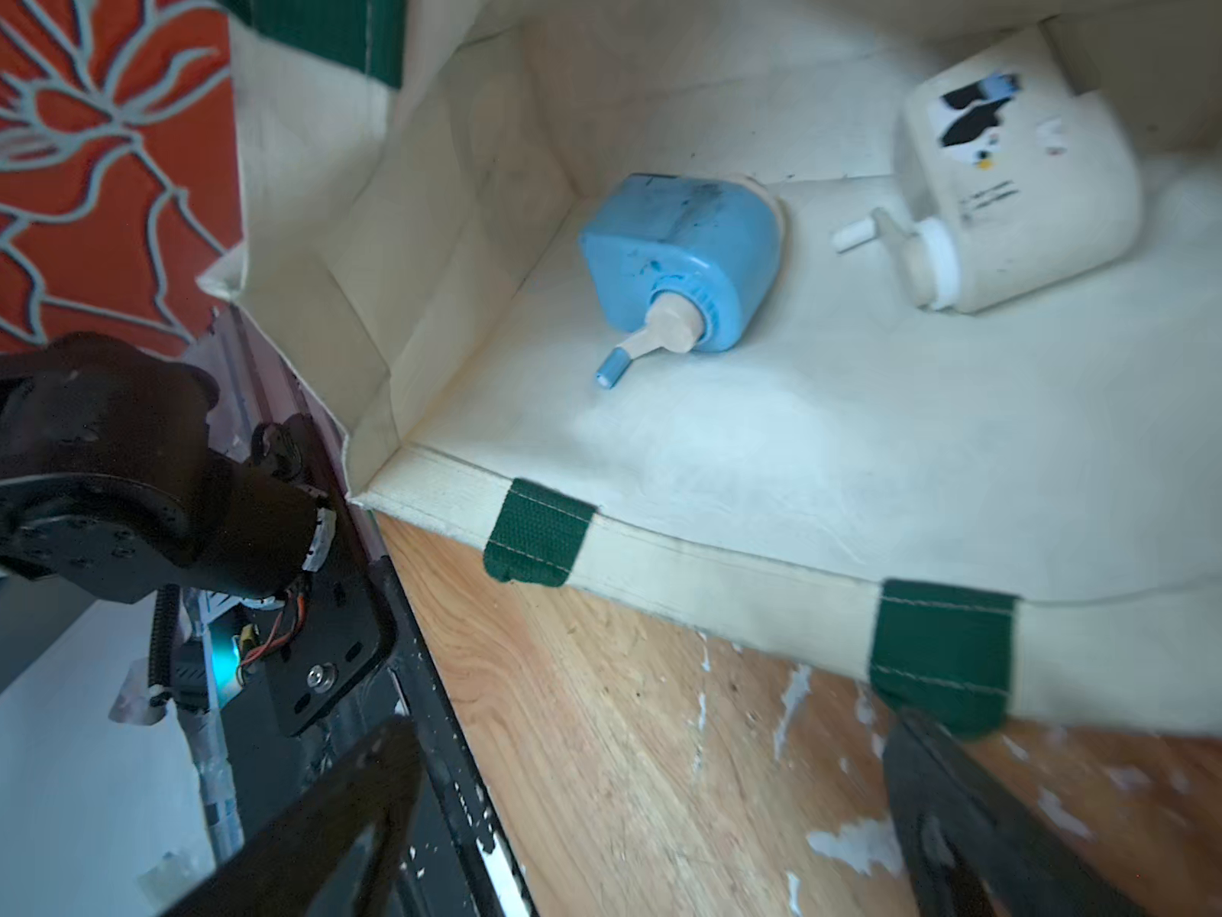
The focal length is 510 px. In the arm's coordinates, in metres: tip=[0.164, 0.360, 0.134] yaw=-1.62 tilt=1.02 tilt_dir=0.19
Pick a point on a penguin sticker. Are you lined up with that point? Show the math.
Penguin sticker: at (968, 109)
Spot straight below the gripper: (770, 749)
Error right in the picture ≈ 0.107 m
Error up in the picture ≈ 0.198 m
Picture right, in the arm's axes = (cos(yaw), sin(yaw)) = (cos(-1.62), sin(-1.62)) = (-0.049, -0.999)
Picture up, in the arm's axes = (-sin(yaw), cos(yaw)) = (0.999, -0.049)
Move = error right * picture right + error up * picture up = 0.107 * (-0.049, -0.999) + 0.198 * (0.999, -0.049) = (0.193, -0.117) m
Target = tip + move = (0.164, 0.360) + (0.193, -0.117) = (0.357, 0.243) m
Distance to move = sqrt(0.193^2 + (-0.117)^2) = 0.226 m
Lined up (within 0.02 m)? 0.226 >= 0.02, so no
